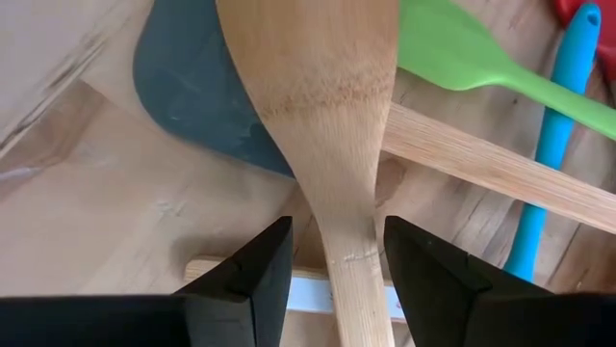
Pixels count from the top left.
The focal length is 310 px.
1. Distance of the green spatula seen at 449,52 from the gripper fingertips?
87 mm
2. Determine the displacement, expressed in the gripper frame, that brings the fingertips to the wooden spatula seen at 313,47.
Left 11 mm, then up 59 mm, then forward 11 mm
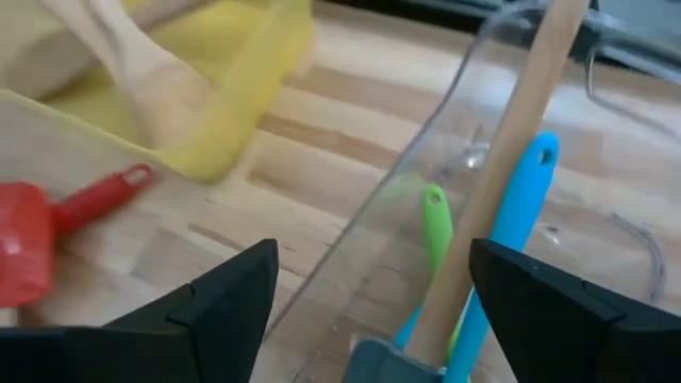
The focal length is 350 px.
3. Distance of the wooden utensil seen at 53,62 from the gripper fingertips?
343 mm
4. Determine the displacement, expressed in the gripper frame, that brings the fingertips to the wooden handle seen at 543,78.
Right 66 mm, then up 51 mm, then forward 46 mm
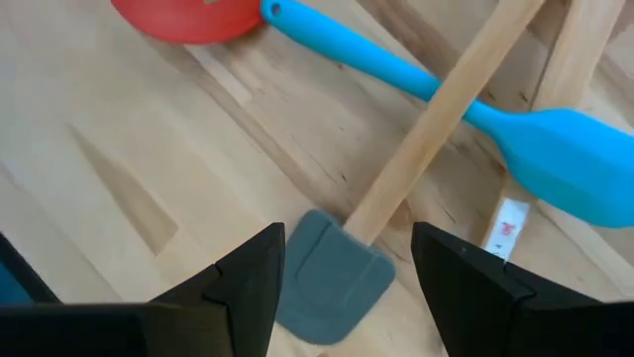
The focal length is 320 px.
5. Distance of the wooden handle seen at 399,178 from the gripper fingertips?
62 mm
6. Determine the displacement, expressed in the gripper frame, that brings the fingertips to the blue spatula.
Right 92 mm, then up 19 mm, then forward 33 mm
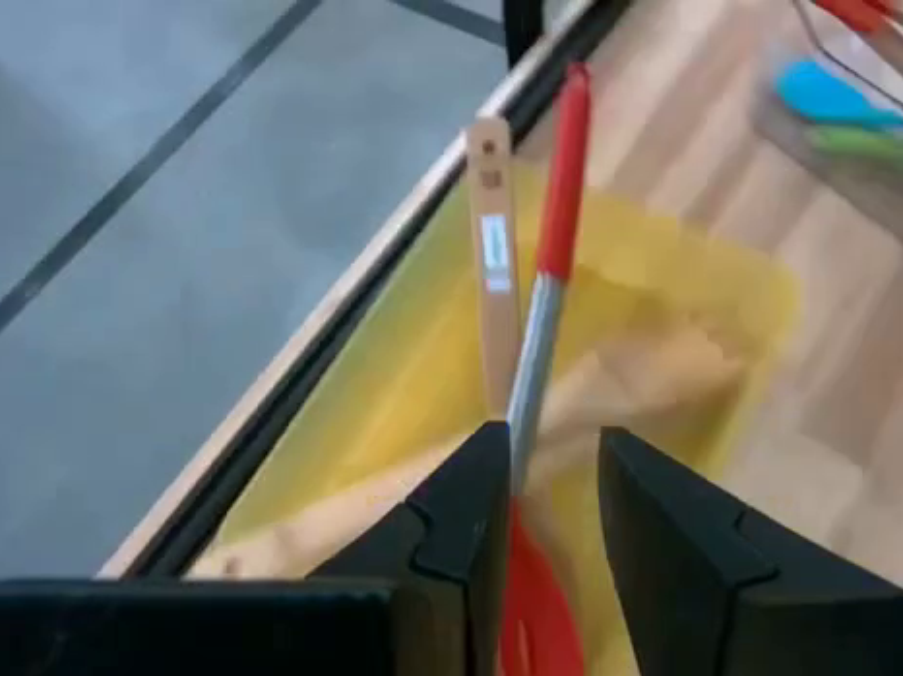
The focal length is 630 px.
7. Distance of the yellow tray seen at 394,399 from the gripper fingertips?
253 mm
